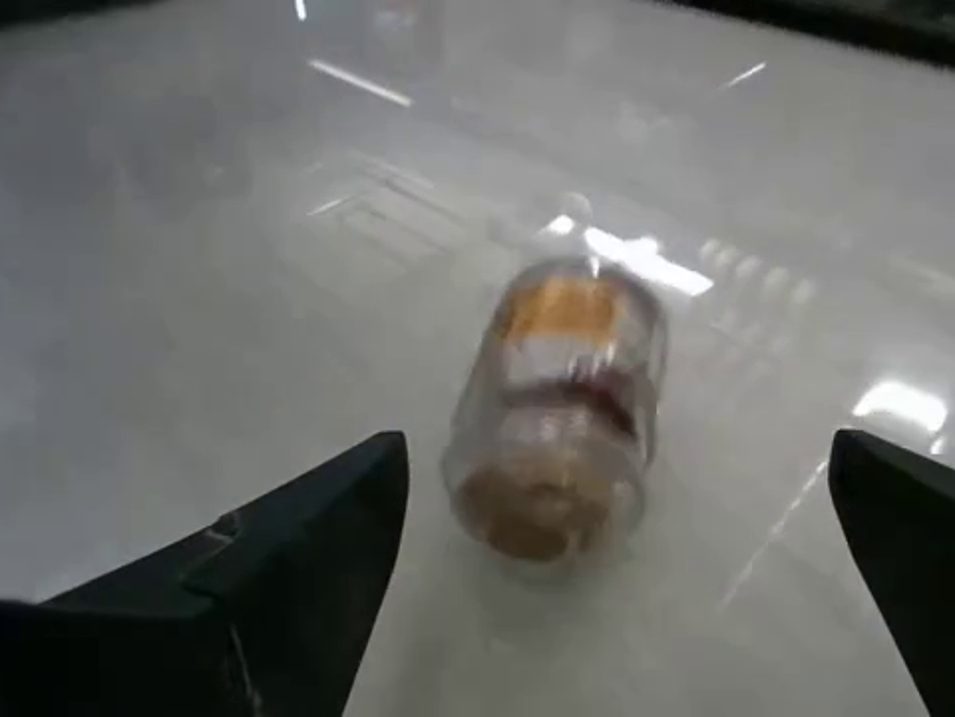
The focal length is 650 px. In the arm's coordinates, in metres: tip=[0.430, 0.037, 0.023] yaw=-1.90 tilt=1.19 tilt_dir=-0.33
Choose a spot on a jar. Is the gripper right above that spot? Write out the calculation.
Jar: pixel (560, 407)
Where the gripper would land: (623, 578)
Error right in the picture ≈ -0.012 m
Error up in the picture ≈ 0.011 m
Picture right, in the arm's axes = (cos(yaw), sin(yaw)) = (cos(-1.90), sin(-1.90)) = (-0.323, -0.946)
Picture up, in the arm's axes = (-sin(yaw), cos(yaw)) = (0.946, -0.323)
Move = error right · picture right + error up · picture up = -0.012 · (-0.323, -0.946) + 0.011 · (0.946, -0.323) = (0.014, 0.008) m
Target = tip + move = (0.430, 0.037) + (0.014, 0.008) = (0.444, 0.045) m
Length of the move = √(0.014² + 0.008²) = 0.016 m
Lined up (within 0.02 m)? 0.016 < 0.02, so yes
